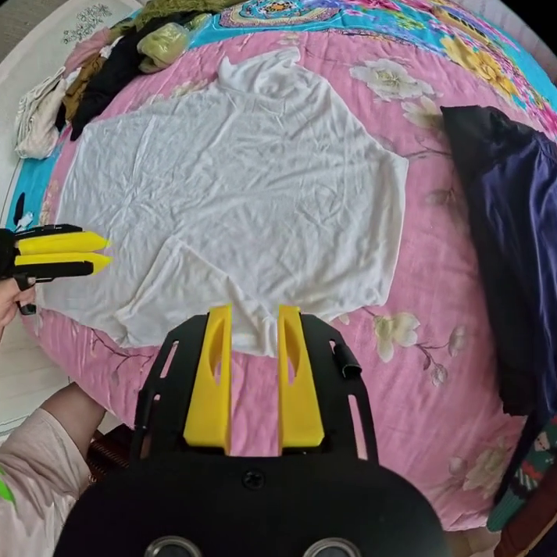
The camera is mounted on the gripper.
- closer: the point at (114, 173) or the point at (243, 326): the point at (243, 326)
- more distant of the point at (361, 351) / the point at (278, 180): the point at (278, 180)
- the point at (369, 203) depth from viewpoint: 22.9 centimeters
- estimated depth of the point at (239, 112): 27.6 centimeters
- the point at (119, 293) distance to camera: 28.5 centimeters
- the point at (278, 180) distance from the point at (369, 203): 10.9 centimeters
